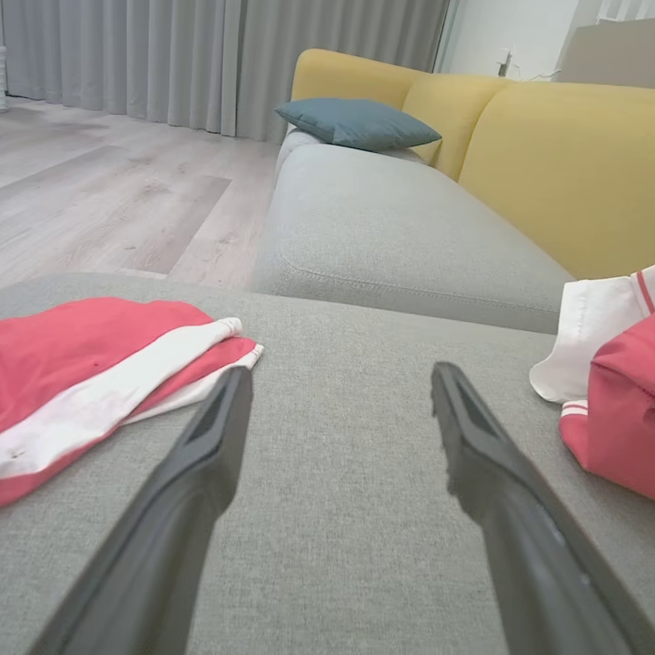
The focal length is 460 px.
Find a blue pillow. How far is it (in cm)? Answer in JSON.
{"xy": [361, 124], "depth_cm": 161.2}
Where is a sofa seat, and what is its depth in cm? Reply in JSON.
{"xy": [386, 241], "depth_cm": 70.6}
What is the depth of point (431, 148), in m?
1.865
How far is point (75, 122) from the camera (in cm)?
283.2
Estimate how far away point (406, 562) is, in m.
0.218
